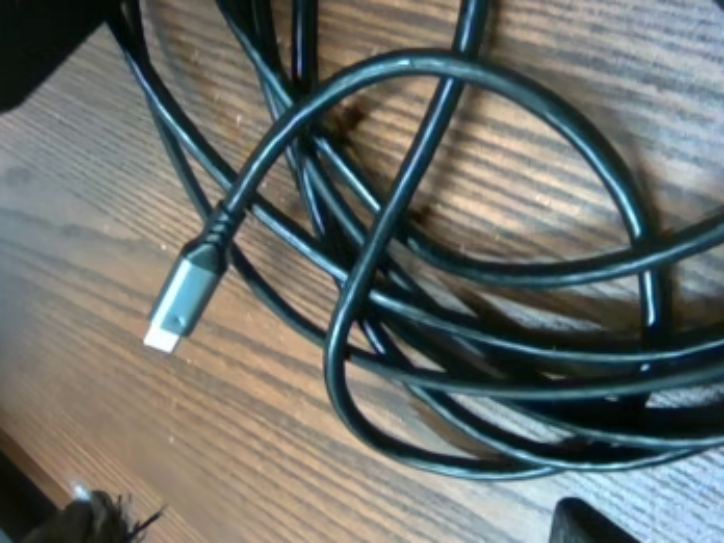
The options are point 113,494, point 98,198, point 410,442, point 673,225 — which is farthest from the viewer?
point 113,494

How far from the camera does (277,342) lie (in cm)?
19.8

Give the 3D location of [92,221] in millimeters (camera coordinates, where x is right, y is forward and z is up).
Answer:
(-98, 244, 18)

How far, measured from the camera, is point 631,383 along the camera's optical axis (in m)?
0.12

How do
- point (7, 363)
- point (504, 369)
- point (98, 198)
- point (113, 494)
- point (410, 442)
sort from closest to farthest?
1. point (504, 369)
2. point (410, 442)
3. point (98, 198)
4. point (113, 494)
5. point (7, 363)

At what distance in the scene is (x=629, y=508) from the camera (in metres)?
0.14

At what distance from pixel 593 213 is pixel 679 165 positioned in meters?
0.02

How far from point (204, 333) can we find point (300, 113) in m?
0.10

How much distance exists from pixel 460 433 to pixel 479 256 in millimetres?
47

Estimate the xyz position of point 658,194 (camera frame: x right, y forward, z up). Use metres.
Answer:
(0.051, 0.118, 0.013)

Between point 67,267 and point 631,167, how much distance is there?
222mm

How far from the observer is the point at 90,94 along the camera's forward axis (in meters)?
0.22

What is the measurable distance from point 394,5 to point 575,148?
49 millimetres

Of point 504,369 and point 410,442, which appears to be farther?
point 410,442

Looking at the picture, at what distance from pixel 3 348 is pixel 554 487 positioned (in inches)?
11.69

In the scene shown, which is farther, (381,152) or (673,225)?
(381,152)

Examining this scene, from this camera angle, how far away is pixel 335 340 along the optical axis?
0.493 ft

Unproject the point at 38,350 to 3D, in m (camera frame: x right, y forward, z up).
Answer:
(-0.153, 0.313, -0.037)

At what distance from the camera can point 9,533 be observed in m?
0.35

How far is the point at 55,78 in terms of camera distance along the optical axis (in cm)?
23.0

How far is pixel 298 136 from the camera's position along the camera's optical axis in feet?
0.50

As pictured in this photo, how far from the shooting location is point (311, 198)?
0.517ft

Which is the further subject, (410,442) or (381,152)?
(410,442)
